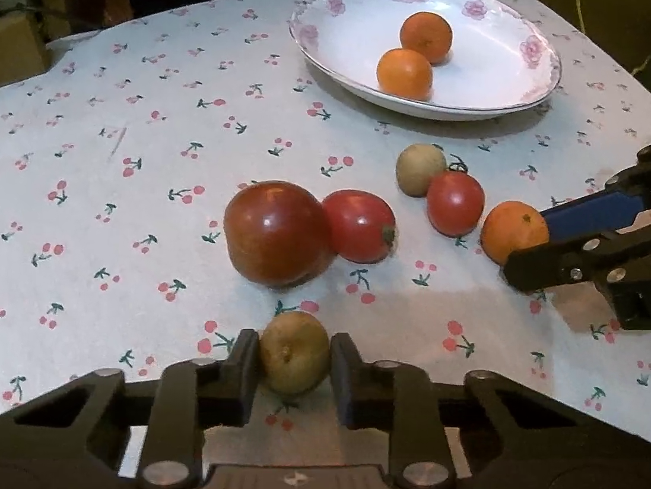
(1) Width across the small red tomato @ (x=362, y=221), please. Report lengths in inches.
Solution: 1.1 inches
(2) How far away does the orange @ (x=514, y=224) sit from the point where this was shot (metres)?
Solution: 0.172 metres
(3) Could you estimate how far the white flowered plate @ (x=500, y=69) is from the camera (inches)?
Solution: 10.5 inches
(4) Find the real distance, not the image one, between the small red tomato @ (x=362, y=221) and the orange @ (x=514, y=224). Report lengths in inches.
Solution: 2.6 inches
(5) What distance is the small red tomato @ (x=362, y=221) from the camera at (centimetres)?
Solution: 17.5 centimetres
